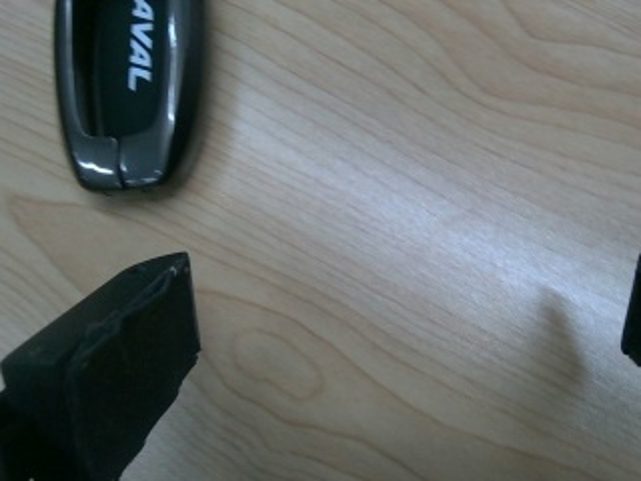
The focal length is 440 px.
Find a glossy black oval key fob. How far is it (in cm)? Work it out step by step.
Position in the image: (131, 43)
Edge pixels: (59, 96), (199, 96)
Size in pixels = 199 - 59 = 140 px
Actual size ≈ 3.6 cm
Distance from the camera = focal length · actual size / size in pixels = 440 · 3.6 / 140 = 11.3 cm
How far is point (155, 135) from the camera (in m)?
0.11
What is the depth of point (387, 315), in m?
0.11
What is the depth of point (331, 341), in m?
0.11
